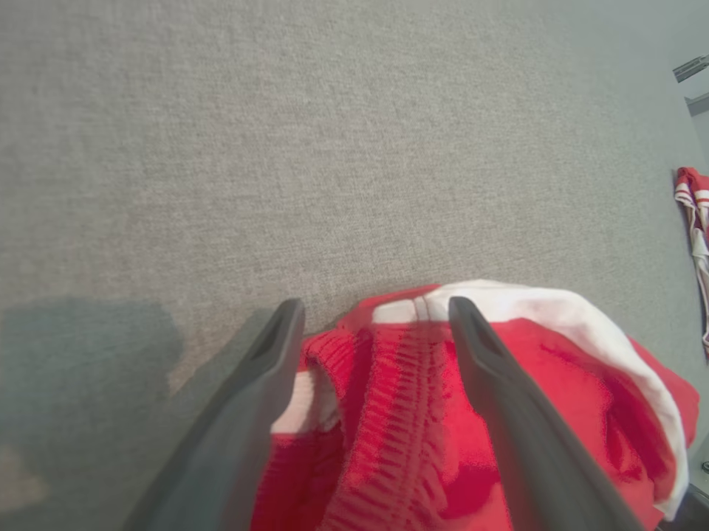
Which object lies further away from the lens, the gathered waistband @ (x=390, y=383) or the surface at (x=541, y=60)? the surface at (x=541, y=60)
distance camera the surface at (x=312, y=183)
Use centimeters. approx. 14.4 cm
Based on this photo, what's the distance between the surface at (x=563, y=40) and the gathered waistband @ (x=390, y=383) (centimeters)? approx. 31.9 cm
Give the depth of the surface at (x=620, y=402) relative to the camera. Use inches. approx. 6.1 in
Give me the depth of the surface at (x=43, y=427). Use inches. approx. 3.7 in
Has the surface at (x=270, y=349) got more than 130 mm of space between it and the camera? no
